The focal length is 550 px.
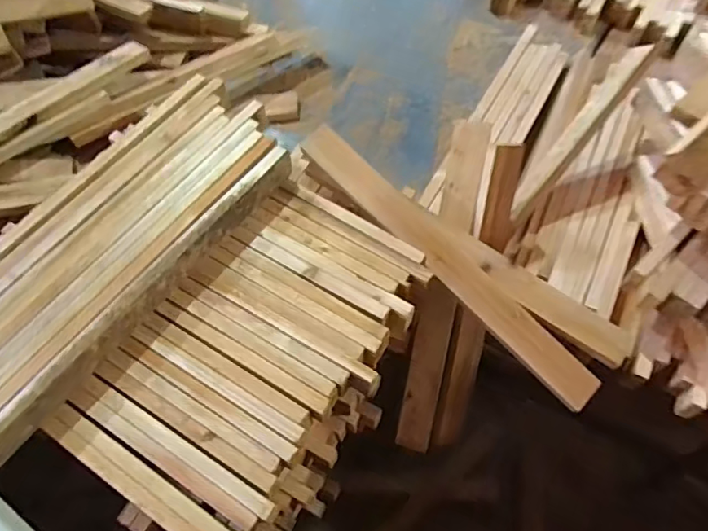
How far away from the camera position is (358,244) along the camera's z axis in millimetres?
717

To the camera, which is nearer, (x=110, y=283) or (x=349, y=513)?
(x=110, y=283)

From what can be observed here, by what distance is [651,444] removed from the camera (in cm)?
123.2

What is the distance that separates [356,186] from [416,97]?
14.68 inches

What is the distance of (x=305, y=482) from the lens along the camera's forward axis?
66.5cm

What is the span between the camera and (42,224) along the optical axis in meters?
0.667

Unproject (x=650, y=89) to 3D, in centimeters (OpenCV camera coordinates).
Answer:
(42.1, -25.1, 80.0)

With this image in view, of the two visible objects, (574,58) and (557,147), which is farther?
(574,58)

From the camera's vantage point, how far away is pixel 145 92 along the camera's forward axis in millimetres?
964

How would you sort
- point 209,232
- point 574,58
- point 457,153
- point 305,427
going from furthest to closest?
point 574,58 > point 457,153 > point 209,232 > point 305,427

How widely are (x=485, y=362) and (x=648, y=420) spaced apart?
368 mm

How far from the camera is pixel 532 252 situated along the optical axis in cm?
82.1

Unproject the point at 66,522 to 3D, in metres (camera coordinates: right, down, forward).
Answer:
(-0.595, 0.531, 1.126)

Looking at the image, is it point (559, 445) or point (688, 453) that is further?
point (559, 445)

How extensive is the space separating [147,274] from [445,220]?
40.0 cm

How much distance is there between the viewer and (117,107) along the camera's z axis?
3.070 feet

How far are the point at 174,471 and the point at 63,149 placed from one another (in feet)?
1.887

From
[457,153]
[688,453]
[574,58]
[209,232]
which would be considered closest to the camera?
[209,232]

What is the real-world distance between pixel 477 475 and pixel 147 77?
44.66 inches

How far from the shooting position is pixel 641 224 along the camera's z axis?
0.844m

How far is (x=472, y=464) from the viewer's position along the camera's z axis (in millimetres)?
1350

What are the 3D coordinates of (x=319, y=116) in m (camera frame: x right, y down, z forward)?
(-0.065, -0.283, 1.047)

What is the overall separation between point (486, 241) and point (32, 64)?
0.856 meters
